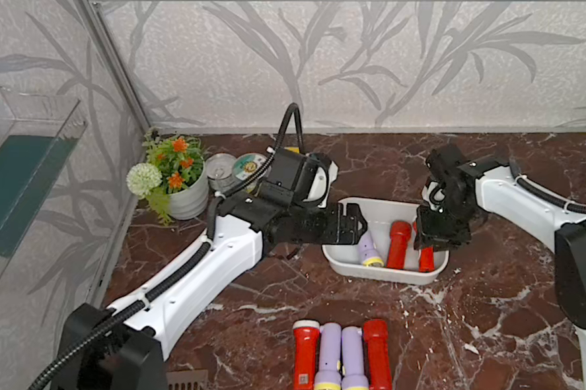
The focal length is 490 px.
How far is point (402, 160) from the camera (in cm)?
117.7
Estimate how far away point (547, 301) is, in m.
0.946
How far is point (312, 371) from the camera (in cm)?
83.1
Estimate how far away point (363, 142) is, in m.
1.217
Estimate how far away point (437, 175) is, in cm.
83.6
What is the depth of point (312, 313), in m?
0.935
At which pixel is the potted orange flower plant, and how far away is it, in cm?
(173, 179), 96.9 cm
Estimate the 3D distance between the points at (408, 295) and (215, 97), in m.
0.668
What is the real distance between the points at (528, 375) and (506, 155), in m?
0.532
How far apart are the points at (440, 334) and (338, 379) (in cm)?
21.1
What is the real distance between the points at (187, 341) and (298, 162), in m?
0.467
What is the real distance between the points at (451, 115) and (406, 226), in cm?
38.6
